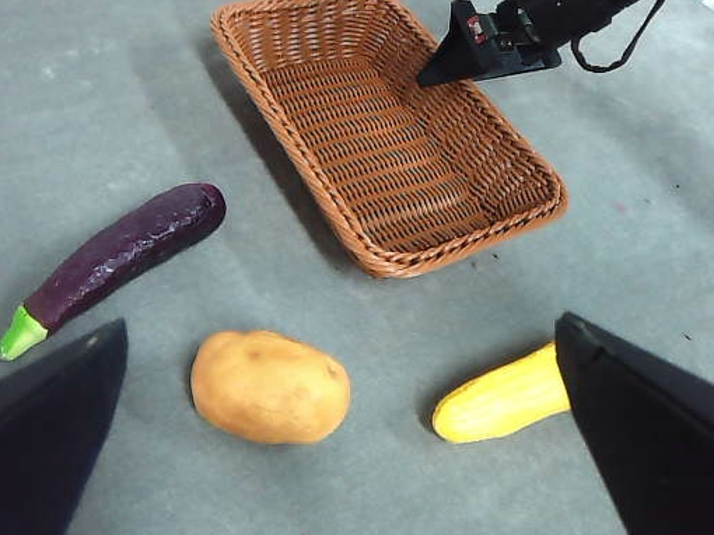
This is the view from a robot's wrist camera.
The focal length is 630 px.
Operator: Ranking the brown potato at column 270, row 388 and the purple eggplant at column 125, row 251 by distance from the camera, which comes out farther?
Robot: The purple eggplant
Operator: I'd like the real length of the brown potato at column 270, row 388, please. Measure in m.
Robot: 0.093 m
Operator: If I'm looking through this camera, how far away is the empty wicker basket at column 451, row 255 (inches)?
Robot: 16.9 in
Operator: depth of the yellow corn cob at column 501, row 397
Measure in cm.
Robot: 39.9 cm
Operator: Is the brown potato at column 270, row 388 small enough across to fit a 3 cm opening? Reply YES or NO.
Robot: NO
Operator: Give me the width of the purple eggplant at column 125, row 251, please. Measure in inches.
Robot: 1.4 in
